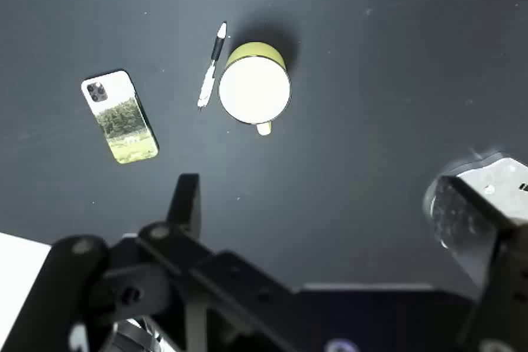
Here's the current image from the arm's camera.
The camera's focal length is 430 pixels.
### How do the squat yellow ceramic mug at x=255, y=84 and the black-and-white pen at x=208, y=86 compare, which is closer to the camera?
squat yellow ceramic mug

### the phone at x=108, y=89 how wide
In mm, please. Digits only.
75

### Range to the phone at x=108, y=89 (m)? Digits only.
0.658

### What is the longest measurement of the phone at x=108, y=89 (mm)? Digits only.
149

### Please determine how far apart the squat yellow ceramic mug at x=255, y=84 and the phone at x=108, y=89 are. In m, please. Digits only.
0.243

